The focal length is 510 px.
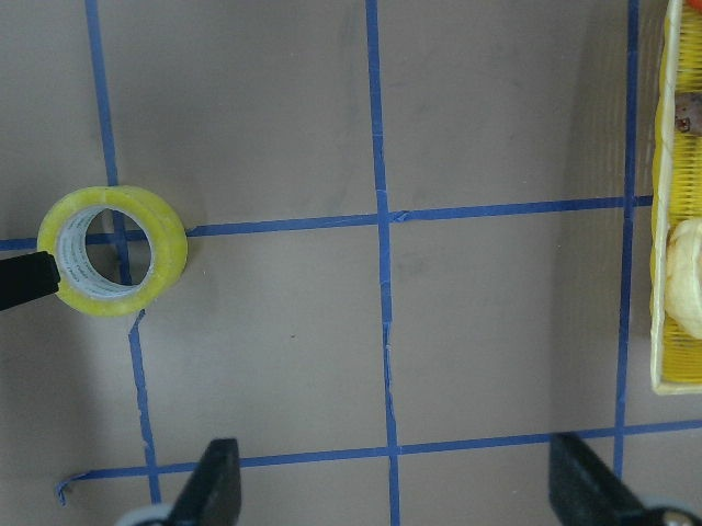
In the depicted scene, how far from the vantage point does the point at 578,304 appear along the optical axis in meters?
0.504

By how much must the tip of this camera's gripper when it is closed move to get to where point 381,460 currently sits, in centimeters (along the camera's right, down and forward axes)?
(1.8, 14.6, 36.7)

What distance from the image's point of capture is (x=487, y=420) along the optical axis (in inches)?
20.63

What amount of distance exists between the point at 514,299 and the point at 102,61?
0.436m

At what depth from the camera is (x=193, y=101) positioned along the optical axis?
45.1cm

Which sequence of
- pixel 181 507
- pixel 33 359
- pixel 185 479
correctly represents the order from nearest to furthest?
1. pixel 181 507
2. pixel 33 359
3. pixel 185 479

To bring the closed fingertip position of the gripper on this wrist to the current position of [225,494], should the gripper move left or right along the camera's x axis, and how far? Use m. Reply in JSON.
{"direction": "left", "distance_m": 0.045}

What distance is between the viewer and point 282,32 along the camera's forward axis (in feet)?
1.453

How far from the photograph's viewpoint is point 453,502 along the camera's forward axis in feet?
1.772

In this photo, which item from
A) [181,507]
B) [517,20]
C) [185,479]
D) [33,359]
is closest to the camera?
[181,507]

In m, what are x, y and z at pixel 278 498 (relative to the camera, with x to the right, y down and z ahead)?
(-0.077, 0.244, 0.530)

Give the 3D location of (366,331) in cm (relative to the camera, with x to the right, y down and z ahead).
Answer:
(1.4, 6.6, 50.0)

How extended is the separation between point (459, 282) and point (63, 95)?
15.61 inches

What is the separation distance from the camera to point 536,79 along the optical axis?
46.0 cm

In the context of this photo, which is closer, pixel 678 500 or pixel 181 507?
pixel 181 507

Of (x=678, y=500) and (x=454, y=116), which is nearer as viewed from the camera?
(x=454, y=116)

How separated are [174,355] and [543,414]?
1.238ft

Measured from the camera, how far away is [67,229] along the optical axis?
42.6cm

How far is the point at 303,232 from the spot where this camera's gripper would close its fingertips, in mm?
334

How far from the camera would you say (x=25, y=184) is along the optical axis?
45.8 centimetres

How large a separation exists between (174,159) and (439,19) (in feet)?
0.873

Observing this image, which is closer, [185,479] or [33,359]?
[33,359]

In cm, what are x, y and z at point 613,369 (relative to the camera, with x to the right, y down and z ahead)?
(26.7, 10.8, 51.9)

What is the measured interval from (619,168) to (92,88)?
485 mm

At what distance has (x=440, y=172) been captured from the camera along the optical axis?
0.473 m

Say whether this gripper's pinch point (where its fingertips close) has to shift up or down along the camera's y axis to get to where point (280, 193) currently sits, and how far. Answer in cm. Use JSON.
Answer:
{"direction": "up", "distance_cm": 12.3}

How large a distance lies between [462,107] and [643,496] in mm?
458
